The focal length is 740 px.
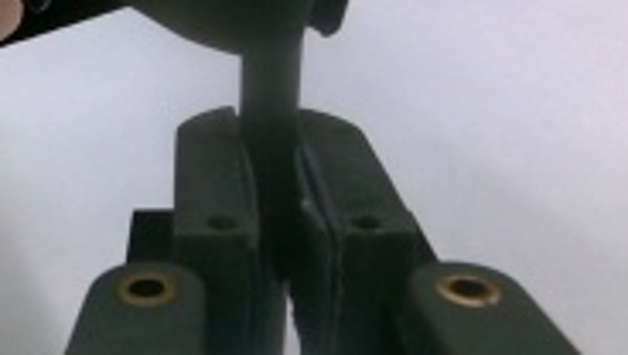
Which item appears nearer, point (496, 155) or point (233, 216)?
point (233, 216)

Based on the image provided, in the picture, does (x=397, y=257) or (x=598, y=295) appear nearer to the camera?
(x=397, y=257)

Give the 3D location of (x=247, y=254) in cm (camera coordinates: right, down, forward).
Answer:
(-0.7, 0.8, 7.8)

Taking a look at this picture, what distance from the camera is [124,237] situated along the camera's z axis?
30.4cm

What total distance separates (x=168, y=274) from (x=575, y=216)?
24.5 centimetres

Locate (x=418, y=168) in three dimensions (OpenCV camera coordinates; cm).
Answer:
(4.2, -0.4, 32.1)

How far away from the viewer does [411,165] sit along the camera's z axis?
12.76 inches

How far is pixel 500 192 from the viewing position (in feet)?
1.001

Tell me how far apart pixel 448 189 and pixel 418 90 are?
7.5 cm

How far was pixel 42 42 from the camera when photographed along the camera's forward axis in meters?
0.458

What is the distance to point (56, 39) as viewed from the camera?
45.8 centimetres

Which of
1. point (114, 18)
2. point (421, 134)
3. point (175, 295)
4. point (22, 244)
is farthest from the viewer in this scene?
point (114, 18)

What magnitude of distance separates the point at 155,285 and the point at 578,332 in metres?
0.209

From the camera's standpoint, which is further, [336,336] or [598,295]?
[598,295]

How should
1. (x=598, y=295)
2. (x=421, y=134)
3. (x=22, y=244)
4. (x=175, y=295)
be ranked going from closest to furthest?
(x=175, y=295) → (x=598, y=295) → (x=22, y=244) → (x=421, y=134)

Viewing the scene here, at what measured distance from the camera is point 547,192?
303mm

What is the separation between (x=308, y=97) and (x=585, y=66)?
12.9 centimetres

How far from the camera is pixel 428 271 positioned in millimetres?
77

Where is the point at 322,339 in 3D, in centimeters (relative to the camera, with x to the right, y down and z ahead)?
(0.1, 1.8, 8.4)

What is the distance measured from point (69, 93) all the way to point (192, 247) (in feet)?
1.150

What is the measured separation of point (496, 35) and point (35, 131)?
0.807 ft

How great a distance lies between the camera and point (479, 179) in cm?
31.2

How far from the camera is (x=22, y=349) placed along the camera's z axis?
26.3 centimetres
